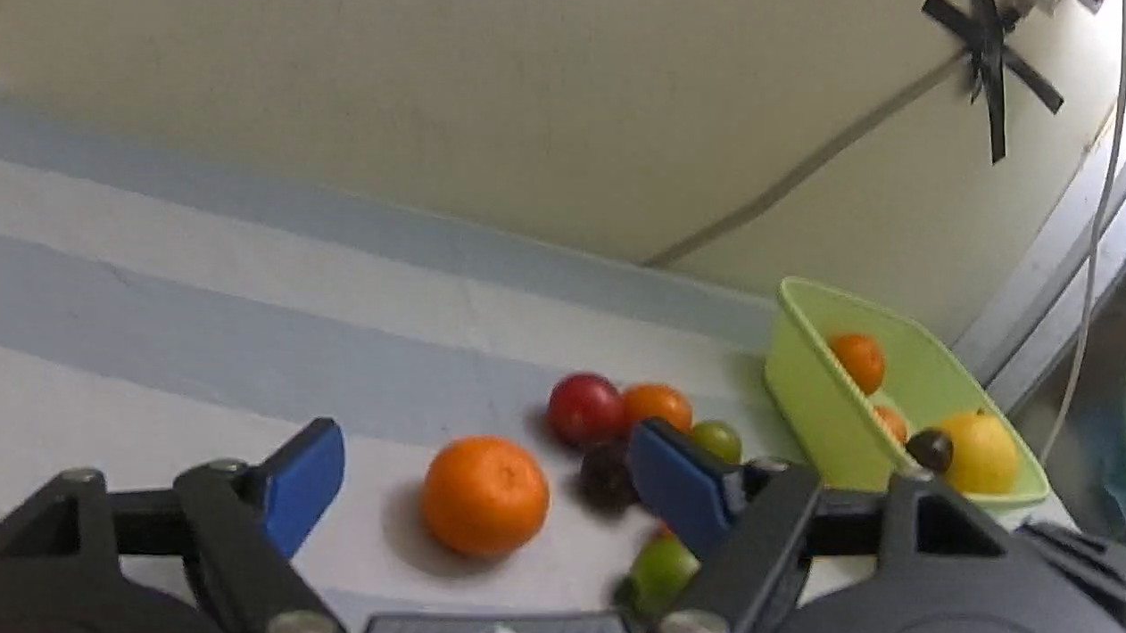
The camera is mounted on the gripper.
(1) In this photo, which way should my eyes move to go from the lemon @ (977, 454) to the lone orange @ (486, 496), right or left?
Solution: left
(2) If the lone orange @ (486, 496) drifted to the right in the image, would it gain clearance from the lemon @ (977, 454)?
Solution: no
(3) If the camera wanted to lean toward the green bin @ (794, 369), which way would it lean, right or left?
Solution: right
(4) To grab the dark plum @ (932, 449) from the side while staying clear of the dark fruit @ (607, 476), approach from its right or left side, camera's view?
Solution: right
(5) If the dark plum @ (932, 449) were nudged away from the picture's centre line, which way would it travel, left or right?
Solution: right
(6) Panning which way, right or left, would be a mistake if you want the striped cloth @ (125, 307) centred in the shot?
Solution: right
